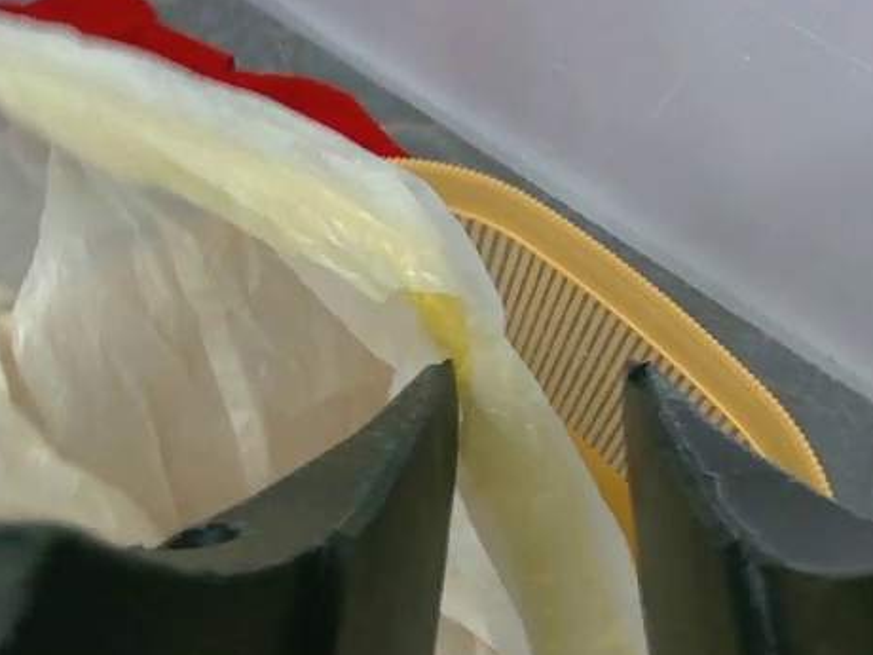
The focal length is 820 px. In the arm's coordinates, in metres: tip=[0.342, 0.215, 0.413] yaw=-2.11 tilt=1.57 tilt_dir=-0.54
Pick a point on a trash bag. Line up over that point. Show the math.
Trash bag: pixel (181, 283)
Where the gripper would land: (529, 408)
Gap right in the image ≈ -0.101 m
Gap up in the image ≈ 0.089 m
Image right, in the arm's axes = (cos(yaw), sin(yaw)) = (cos(-2.11), sin(-2.11)) = (-0.513, -0.858)
Image up, in the arm's axes = (-sin(yaw), cos(yaw)) = (0.858, -0.513)
Move = gap right × image right + gap up × image up = -0.101 × (-0.513, -0.858) + 0.089 × (0.858, -0.513) = (0.128, 0.041) m
Target = tip + move = (0.342, 0.215) + (0.128, 0.041) = (0.470, 0.256) m
Distance to move = √(0.128² + 0.041²) = 0.134 m
Lined up to begin with (within 0.02 m)? 0.134 ≥ 0.02, so no
